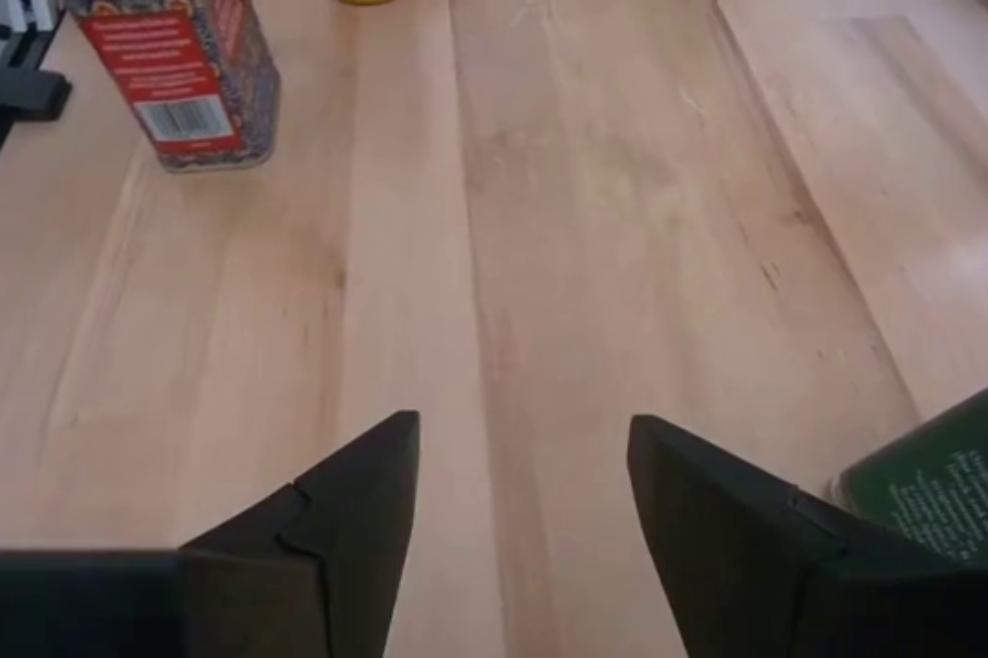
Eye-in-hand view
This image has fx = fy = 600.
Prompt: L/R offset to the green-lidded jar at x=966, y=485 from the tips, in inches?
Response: Roughly 3.6 in right for the green-lidded jar at x=966, y=485.

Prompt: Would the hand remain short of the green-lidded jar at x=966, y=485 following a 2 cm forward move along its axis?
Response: no

